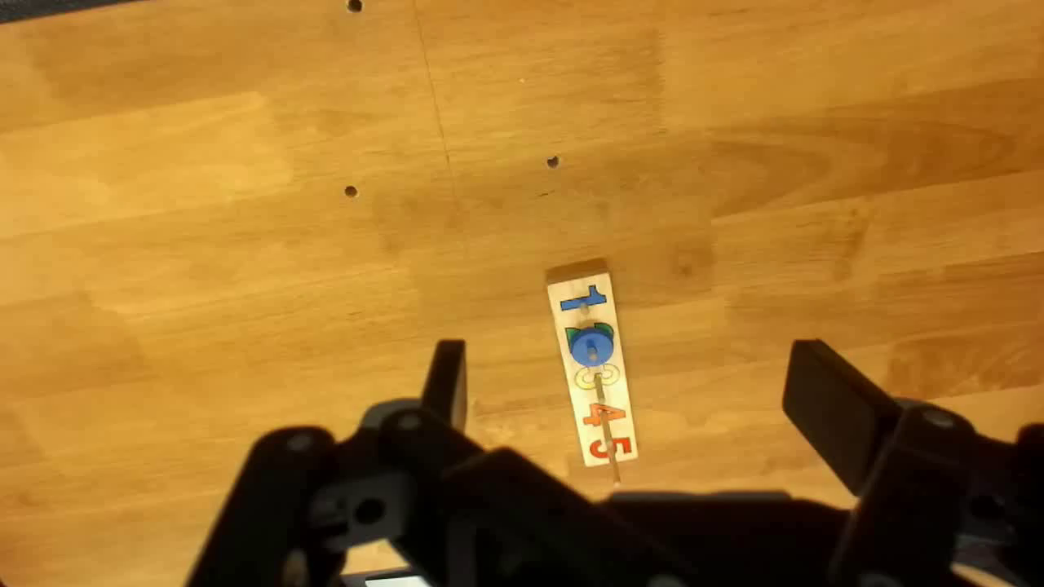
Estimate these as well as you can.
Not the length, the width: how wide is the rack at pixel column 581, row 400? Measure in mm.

54 mm

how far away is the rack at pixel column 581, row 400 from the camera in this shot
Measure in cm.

57.1 cm

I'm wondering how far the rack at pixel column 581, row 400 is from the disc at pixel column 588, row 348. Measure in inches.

2.6 in

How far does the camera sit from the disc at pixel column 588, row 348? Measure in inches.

20.9 in

